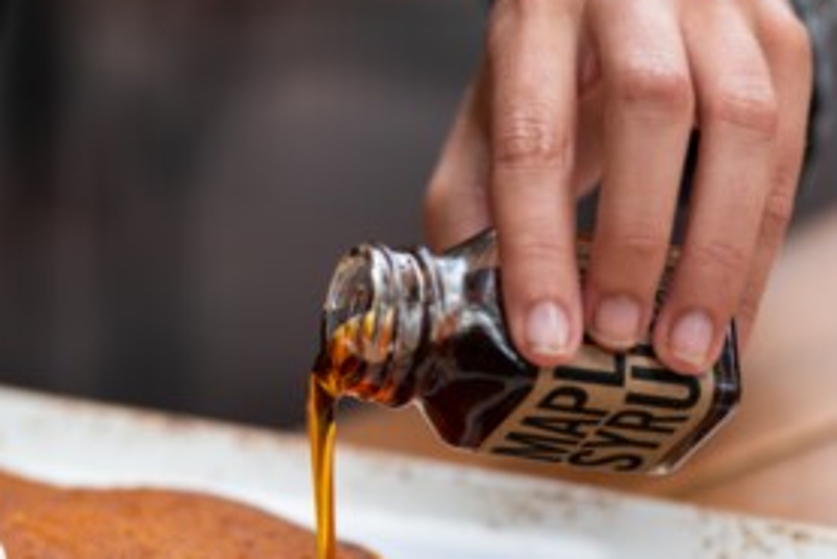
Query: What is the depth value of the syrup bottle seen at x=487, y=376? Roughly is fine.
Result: approx. 73 centimetres
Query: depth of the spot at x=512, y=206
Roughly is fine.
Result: approx. 73 centimetres
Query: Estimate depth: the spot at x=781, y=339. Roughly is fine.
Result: approx. 98 centimetres
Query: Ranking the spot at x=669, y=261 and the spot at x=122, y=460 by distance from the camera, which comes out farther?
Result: the spot at x=122, y=460
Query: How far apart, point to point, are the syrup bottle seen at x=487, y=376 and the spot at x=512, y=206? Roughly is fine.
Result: approx. 4 centimetres
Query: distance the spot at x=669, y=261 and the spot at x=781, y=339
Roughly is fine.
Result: approx. 23 centimetres
